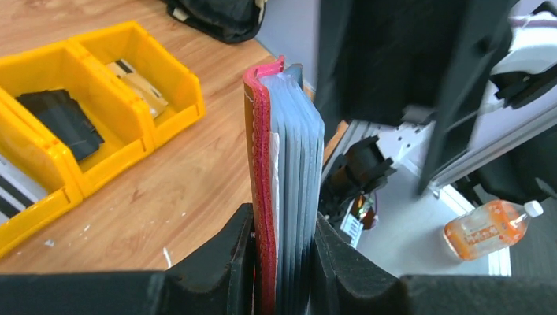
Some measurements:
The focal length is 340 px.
Tell me the distance from the viewpoint to the point at x=546, y=193. Measure in centimeters. Number only.
200.9
Camera distance of the point at x=350, y=11? Measure in centimeters. Number only.
19.8
closer to camera: the point at x=457, y=15 or the point at x=431, y=194?
point at x=457, y=15
The point at x=457, y=15 is how far from the point at x=291, y=5? Measure in centimeters. Number only.
70.4
Could you estimate how far the point at x=340, y=250 is from the camera? Measure in centimeters. Number only.
9.3
Checking: how far is the point at x=291, y=5 from my camera right now? Measure in centimeters. Number only.
82.6
What is the true 3D distance from the point at x=431, y=194 to the point at x=546, y=193? Measure in centimeters. Number only.
167.2
